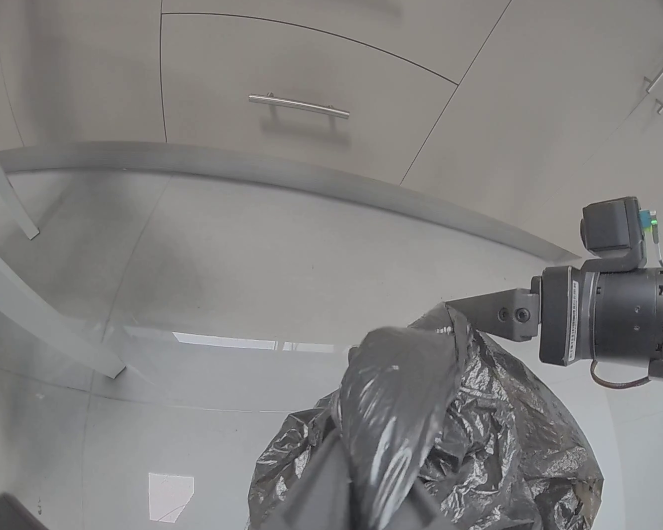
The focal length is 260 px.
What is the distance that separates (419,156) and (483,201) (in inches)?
8.08

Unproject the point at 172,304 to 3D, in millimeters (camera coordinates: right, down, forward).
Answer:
(-248, 55, 366)

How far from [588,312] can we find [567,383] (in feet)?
2.263

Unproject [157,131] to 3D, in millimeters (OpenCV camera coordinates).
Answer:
(-310, -244, 393)

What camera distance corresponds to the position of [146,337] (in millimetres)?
325

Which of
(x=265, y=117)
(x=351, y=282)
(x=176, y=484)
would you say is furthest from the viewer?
(x=351, y=282)

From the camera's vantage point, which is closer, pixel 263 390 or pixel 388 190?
pixel 263 390

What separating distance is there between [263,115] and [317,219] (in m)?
0.233

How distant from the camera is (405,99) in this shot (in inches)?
14.68

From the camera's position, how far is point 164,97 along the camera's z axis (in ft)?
1.139

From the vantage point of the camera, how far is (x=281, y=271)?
454 mm

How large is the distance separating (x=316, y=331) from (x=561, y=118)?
0.600m

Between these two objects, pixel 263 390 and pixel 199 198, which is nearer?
pixel 263 390

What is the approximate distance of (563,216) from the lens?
1.784 ft

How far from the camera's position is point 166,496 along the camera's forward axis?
0.207m

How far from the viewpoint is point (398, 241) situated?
1.919 feet

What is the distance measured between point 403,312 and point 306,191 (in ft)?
1.141

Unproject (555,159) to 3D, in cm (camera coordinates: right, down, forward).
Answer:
(46.5, -24.3, 41.8)

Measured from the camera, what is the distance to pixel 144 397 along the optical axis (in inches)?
10.91

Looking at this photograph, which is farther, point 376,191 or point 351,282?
point 376,191

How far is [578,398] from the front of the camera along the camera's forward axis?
0.454m

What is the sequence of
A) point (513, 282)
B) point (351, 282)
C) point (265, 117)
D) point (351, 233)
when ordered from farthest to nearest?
point (513, 282)
point (351, 233)
point (351, 282)
point (265, 117)

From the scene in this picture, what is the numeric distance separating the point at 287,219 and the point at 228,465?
43.9 centimetres
